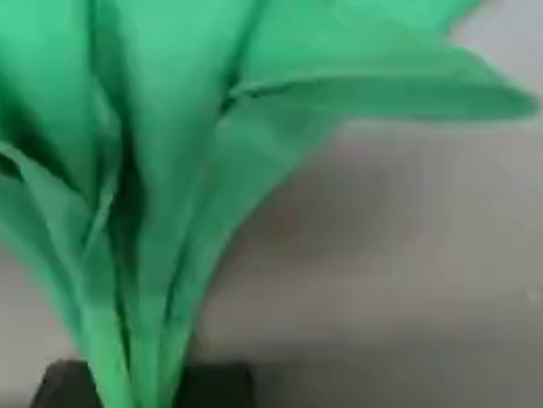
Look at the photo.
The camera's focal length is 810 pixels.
Prompt: 0.1 m: is pixel x=518, y=42 farther than that from the camera? Write 1 for yes and 0 for no.
Response: 1

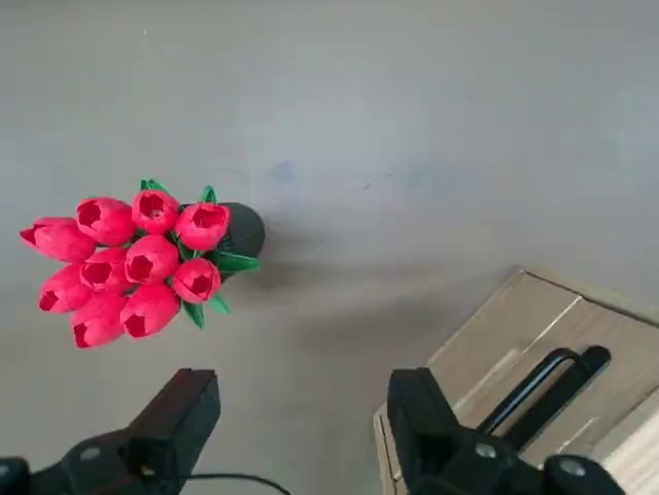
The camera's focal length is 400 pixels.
Prompt: 0.3 m: is pixel x=575, y=304 farther than that from the camera? Write 1 for yes and 0 for no.
Response: 1

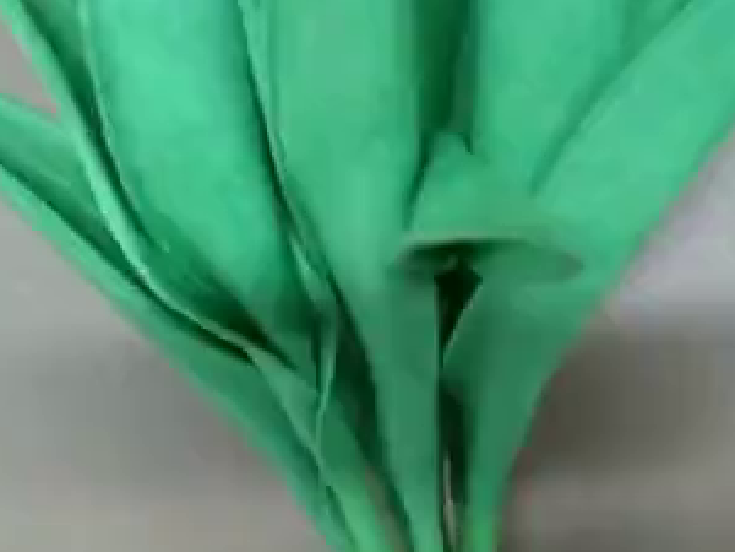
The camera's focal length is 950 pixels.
Prompt: 0.08 m: is pixel x=236, y=513 farther than that from the camera? Write 1 for yes and 0 for no.
Response: 1

